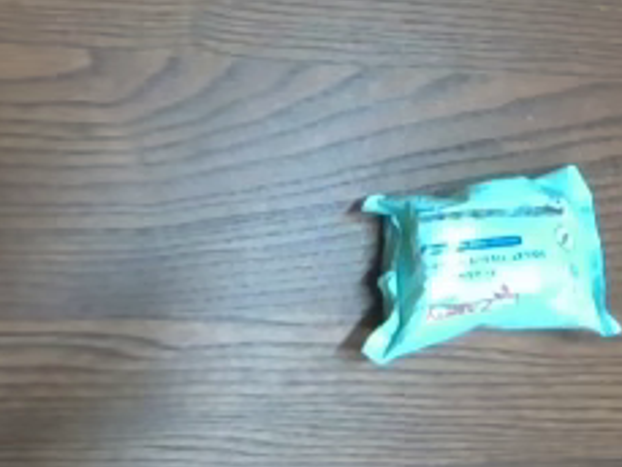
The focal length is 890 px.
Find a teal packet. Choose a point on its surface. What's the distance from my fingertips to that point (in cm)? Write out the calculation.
Where the fingertips would meet: at (314, 466), depth: about 9.5 cm
Teal packet: at (495, 264), depth: about 39.3 cm
Forward = object depth - fingertip depth = 39.3 - 9.5 = 29.8 cm
Right of the fingertips: about 7.8 cm
Down from the fingertips: about 1.5 cm
Straight-line distance = sqrt(forward^2 + right^2 + down^2) = sqrt(29.8^2 + 7.8^2 + 1.5^2) = 30.8 cm
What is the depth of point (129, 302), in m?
0.397
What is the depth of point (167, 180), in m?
0.408
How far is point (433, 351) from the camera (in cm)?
42.5
